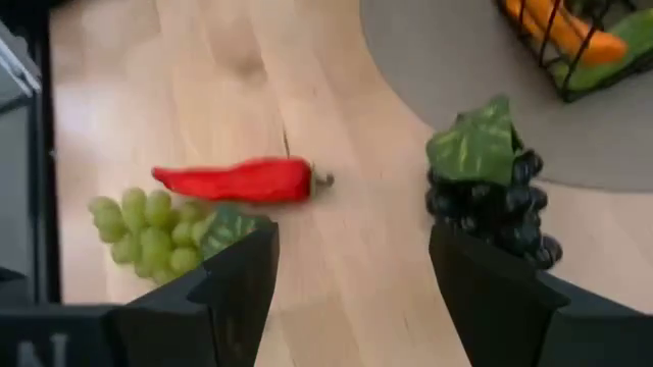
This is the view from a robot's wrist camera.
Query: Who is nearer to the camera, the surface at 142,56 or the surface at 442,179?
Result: the surface at 442,179
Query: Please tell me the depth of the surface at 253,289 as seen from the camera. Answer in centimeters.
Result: 7.9 cm
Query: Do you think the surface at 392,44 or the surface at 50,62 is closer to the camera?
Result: the surface at 392,44
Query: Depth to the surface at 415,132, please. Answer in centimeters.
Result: 25.6 cm
